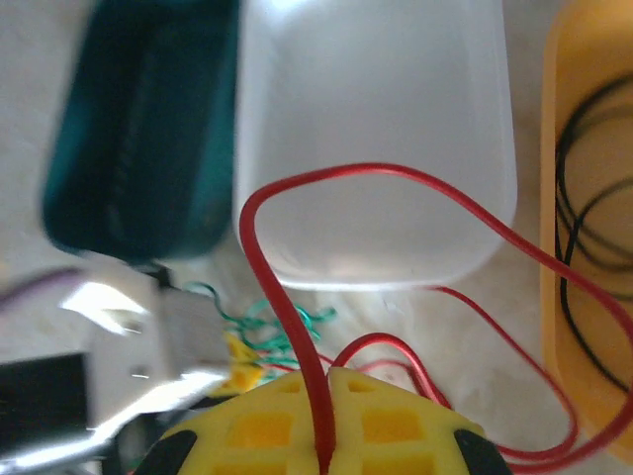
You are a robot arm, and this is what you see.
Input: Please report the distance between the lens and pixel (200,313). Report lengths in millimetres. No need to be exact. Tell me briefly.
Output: Looks like 174 mm.
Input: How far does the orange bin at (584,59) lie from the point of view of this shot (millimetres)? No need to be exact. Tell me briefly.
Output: Roughly 237 mm.
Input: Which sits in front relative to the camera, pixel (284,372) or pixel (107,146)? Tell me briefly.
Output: I'd say pixel (284,372).
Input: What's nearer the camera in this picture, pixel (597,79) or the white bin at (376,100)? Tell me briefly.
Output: Looks like pixel (597,79).
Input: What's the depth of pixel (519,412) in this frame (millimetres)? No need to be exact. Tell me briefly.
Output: Depth: 234 mm.
